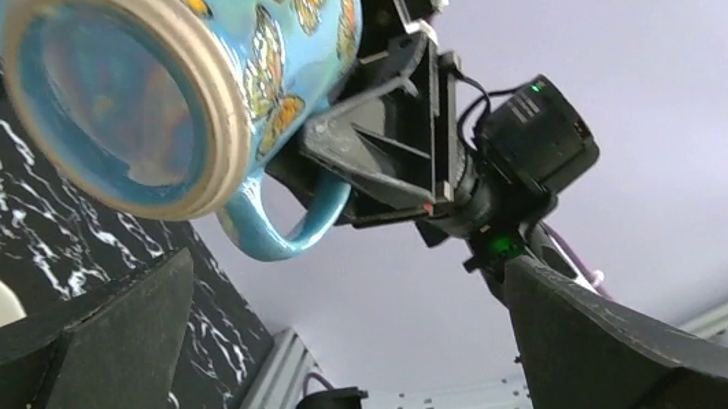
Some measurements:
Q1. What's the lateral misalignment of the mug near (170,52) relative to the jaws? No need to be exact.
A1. 45 mm to the left

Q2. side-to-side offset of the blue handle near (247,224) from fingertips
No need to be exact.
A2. 38 mm to the left

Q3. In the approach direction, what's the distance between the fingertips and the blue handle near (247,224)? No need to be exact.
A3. ~38 mm

